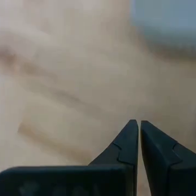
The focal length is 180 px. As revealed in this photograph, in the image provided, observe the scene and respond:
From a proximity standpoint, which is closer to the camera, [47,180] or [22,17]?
[47,180]

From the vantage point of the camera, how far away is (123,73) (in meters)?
0.135

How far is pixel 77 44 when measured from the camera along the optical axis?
0.507 feet

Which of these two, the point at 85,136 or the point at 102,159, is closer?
the point at 102,159

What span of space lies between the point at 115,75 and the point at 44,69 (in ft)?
0.216

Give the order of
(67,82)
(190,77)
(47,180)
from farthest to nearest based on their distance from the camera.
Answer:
(67,82), (190,77), (47,180)

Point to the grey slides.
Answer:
(192, 22)

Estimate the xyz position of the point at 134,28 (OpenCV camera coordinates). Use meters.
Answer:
(0.030, -0.056, 0.139)

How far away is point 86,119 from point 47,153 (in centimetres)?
4.3

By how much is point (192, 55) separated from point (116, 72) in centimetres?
5.8

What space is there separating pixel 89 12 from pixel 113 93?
0.077 metres

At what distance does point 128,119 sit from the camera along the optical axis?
0.128 meters

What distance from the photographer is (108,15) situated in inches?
5.88

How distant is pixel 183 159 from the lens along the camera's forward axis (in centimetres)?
5.7

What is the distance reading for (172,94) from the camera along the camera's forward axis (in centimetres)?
12.1

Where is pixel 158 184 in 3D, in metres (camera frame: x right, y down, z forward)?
(0.024, 0.034, 0.066)

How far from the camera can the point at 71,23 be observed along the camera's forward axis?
0.528 feet

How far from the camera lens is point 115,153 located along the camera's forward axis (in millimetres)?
65
